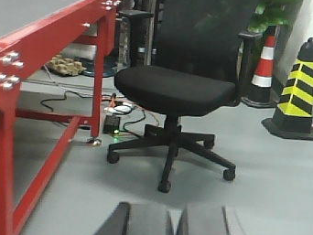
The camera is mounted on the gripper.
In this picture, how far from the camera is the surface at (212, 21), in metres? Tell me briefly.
The surface at (212, 21) lies at roughly 2.16 meters from the camera.
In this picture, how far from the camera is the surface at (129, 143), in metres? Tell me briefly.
The surface at (129, 143) lies at roughly 2.17 meters from the camera.
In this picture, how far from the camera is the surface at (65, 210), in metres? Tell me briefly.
The surface at (65, 210) lies at roughly 1.76 meters from the camera.
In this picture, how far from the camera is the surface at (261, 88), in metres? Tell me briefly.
The surface at (261, 88) lies at roughly 3.17 meters from the camera.
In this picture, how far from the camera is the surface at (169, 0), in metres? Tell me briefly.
The surface at (169, 0) lies at roughly 2.23 meters from the camera.
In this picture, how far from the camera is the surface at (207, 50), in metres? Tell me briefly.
The surface at (207, 50) lies at roughly 2.17 meters from the camera.
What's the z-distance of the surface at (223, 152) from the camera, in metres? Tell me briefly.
Along the camera's viewing axis, the surface at (223, 152) is 2.46 meters out.
